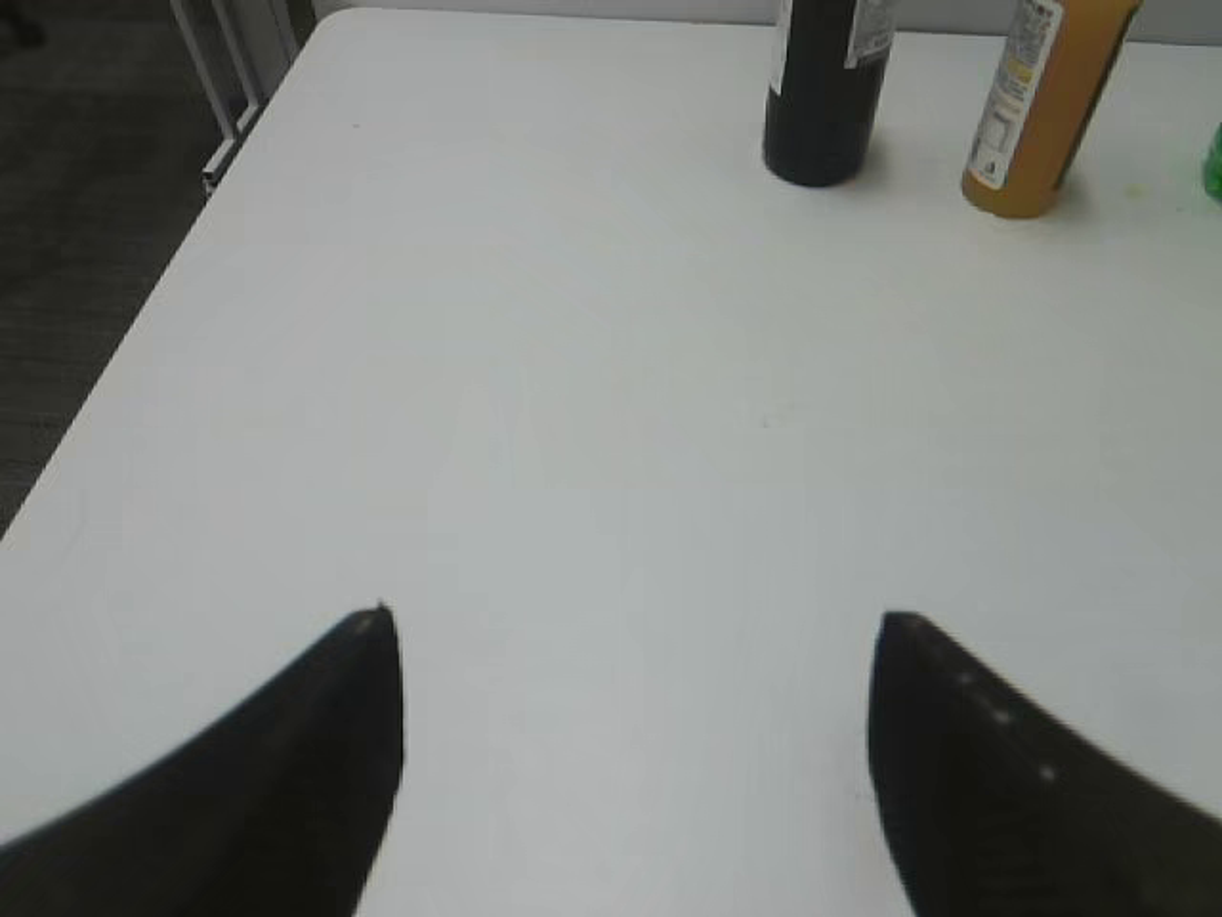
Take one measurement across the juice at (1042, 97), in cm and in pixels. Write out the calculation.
Physical size ≈ 5.0 cm
Edge pixels: (996, 77), (1090, 118)
Apparent size = √((1090 - 996)² + (118 - 77)²) = 103 px
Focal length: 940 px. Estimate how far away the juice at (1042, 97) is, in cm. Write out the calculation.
Depth = focal length · physical size / apparent size = 940 · 5.0 / 103 = 45.6 cm
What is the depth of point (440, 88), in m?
0.599
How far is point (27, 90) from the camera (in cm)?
186.3
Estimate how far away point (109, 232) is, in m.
1.578
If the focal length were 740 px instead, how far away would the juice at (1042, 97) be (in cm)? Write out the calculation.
Depth = focal length · physical size / apparent size = 740 · 5.0 / 103 = 35.9 cm
